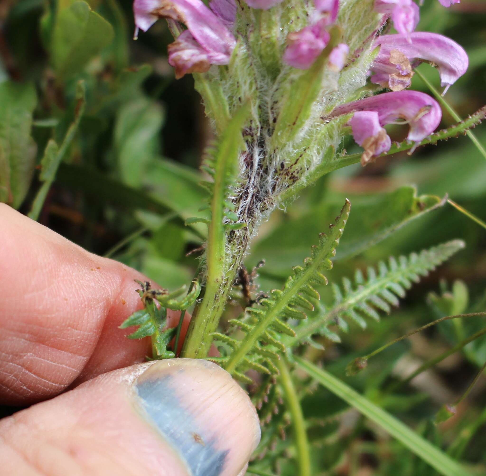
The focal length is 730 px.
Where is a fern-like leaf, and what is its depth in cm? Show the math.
Location: (281, 309)
Opposite edges: (233, 375), (349, 203)
Size in pixels = √((349 - 233)² + (375 - 203)²) = 207 px
Real size ≈ 3.0 cm
Distance from the camera = focal length × real size / size in pixels = 730 × 3.0 / 207 = 10.6 cm
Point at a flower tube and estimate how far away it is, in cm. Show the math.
Location: (400, 109)
Opposite edges: (336, 107), (441, 117)
Size in pixels = √((441 - 336)² + (117 - 107)²) = 105 px
Real size ≈ 1.4 cm
Distance from the camera = focal length × real size / size in pixels = 730 × 1.4 / 105 = 9.7 cm
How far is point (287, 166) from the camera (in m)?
0.100
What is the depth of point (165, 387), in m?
0.107
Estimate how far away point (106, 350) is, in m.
0.123
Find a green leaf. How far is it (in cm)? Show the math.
Location: (217, 238)
Opposite edges: (199, 357), (244, 104)
Size in pixels = √((244 - 199)² + (357 - 104)²) = 257 px
Real size ≈ 3.5 cm
Distance from the camera = focal length × real size / size in pixels = 730 × 3.5 / 257 = 9.9 cm
